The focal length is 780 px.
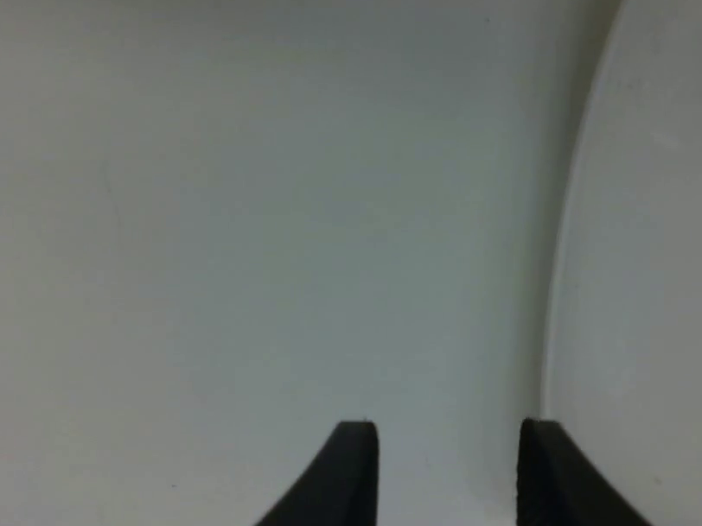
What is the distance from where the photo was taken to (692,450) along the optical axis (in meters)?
0.301

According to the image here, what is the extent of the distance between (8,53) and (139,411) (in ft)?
0.353

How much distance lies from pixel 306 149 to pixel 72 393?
10.0cm

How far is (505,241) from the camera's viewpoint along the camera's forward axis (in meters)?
0.270

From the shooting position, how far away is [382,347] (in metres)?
0.262

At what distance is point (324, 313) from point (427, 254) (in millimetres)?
40

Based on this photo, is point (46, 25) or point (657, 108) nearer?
point (46, 25)

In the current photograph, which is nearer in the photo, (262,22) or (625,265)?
(262,22)

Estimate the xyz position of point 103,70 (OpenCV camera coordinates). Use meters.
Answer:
(-0.069, -0.054, 0.227)

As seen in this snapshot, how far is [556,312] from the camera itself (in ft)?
0.898

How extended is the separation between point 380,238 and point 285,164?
1.55 inches

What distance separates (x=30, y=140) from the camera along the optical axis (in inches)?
8.83

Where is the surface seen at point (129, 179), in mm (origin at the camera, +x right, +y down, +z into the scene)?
(-64, -24, 232)

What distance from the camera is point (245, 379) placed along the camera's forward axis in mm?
250

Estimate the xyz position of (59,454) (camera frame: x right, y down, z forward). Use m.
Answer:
(-0.085, 0.056, 0.237)

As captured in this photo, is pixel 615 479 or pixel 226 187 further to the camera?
pixel 615 479

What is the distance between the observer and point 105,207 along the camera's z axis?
0.232 metres

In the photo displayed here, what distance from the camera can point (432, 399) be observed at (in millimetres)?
270

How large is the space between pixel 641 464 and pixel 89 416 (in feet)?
0.654

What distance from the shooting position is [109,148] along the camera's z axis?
9.06 inches

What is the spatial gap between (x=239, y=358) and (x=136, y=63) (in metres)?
0.092
